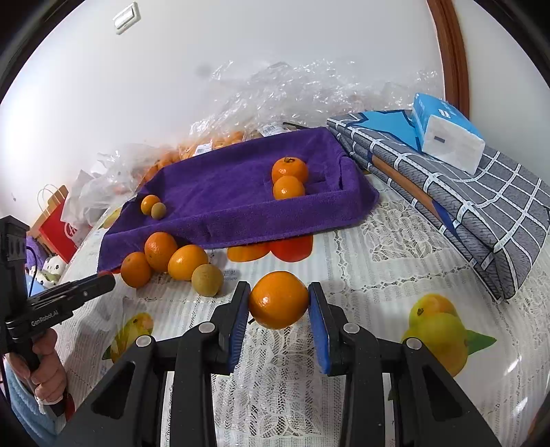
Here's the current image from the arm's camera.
Operator: In a NumPy image array indexed as img[row, col] with row 0 at the top, is the row index of the blue tissue pack larger than that of the orange at (278, 299)?
Robot: No
Operator: Would it be wrong to say the blue tissue pack is in the left half of the picture?
Robot: Yes
Operator: Which side of the photo, bottom or top, should a crop start from so that the orange at (278, 299) disappears before the blue tissue pack?
Robot: Bottom
Operator: Taking error as where the robot ended minus where it should be, in image x increasing rightward: if it should be at the blue tissue pack but ended at the pale green fruit at (207, 279), is the error negative or positive?
Robot: Negative
Operator: In the OpenGL convention, where the camera looks down the negative z axis, which object has the more negative z value, the orange at (278, 299) or the pale green fruit at (207, 279)?
Robot: The pale green fruit
Operator: If the gripper always grabs whichever remaining object is closest to the camera, would it grab the orange at (278, 299) earlier than the blue tissue pack?
Robot: Yes
